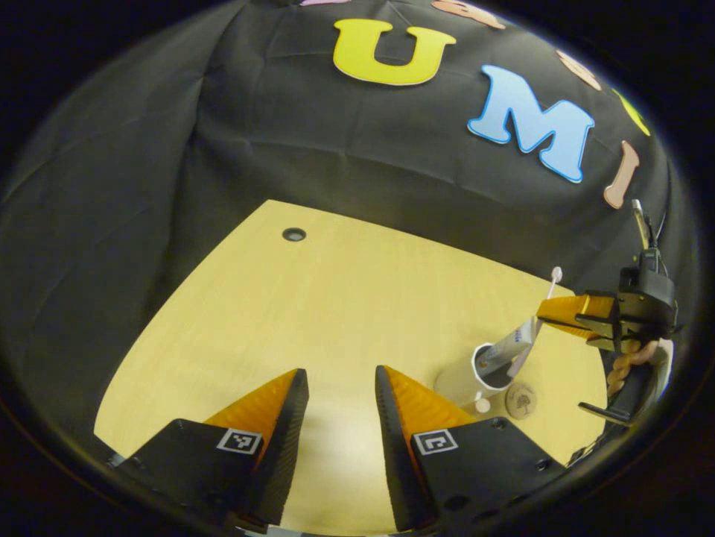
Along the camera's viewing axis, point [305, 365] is 31.3 centimetres out.
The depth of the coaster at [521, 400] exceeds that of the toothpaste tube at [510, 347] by 6.3 centimetres.
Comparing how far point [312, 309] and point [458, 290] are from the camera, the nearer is point [312, 309].
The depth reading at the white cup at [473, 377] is 25.5 centimetres.
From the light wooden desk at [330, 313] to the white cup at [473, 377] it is 25.9 centimetres.
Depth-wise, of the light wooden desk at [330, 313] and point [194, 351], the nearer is point [194, 351].
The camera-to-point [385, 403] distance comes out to 9.9 centimetres.
